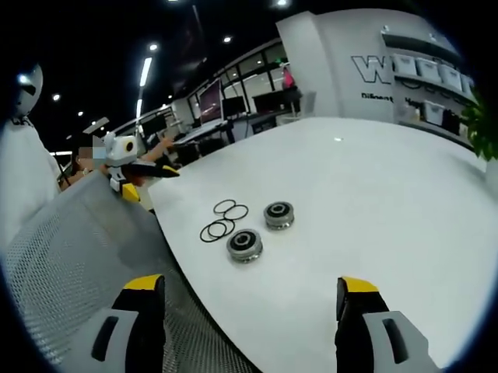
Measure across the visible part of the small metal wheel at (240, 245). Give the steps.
Real size ≈ 4.1 cm
Edge pixels: (227, 245), (262, 245)
Apparent size = 262 − 227 = 35 px
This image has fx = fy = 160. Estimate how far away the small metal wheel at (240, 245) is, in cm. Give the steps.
Depth = focal length × real size / apparent size = 160 × 4.1 / 35 = 18.7 cm
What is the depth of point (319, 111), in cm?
191.1
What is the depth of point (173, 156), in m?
3.785
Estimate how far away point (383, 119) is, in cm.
79.2
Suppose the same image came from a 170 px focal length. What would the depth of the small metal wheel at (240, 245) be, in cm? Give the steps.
Depth = focal length × real size / apparent size = 170 × 4.1 / 35 = 19.9 cm
